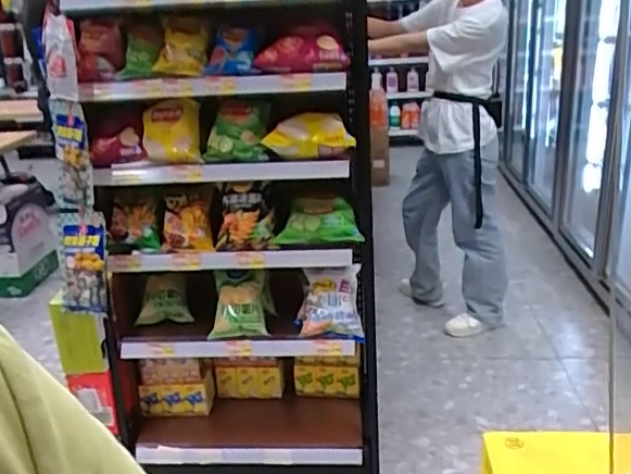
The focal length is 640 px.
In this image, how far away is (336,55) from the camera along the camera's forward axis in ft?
5.153

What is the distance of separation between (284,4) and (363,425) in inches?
47.59

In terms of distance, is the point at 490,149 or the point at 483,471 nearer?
the point at 483,471

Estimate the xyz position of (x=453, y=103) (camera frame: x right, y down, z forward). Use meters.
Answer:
(0.554, -0.534, 2.553)

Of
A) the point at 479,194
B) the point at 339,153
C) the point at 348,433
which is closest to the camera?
the point at 339,153

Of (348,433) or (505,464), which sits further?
(348,433)

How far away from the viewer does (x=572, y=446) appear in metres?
0.674

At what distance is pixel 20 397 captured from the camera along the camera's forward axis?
0.202m

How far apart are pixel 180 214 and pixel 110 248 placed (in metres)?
0.203

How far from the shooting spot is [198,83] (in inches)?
60.44

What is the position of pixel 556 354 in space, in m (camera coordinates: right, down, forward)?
(0.918, 0.449, 2.421)

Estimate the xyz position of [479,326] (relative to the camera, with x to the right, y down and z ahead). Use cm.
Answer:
(66.9, 36.6, 259.4)

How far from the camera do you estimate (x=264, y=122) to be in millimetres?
1639

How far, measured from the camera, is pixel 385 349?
241.9 centimetres

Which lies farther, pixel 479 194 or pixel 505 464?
pixel 479 194

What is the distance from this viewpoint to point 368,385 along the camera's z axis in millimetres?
1857

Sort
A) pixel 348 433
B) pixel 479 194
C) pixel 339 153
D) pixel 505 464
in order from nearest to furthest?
1. pixel 505 464
2. pixel 339 153
3. pixel 348 433
4. pixel 479 194

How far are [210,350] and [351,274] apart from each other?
1.412 feet

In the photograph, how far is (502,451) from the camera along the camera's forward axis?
68.2 cm

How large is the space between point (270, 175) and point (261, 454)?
0.731 metres

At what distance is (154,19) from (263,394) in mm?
1109

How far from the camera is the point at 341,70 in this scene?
61.30 inches

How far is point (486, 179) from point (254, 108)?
1.046 m
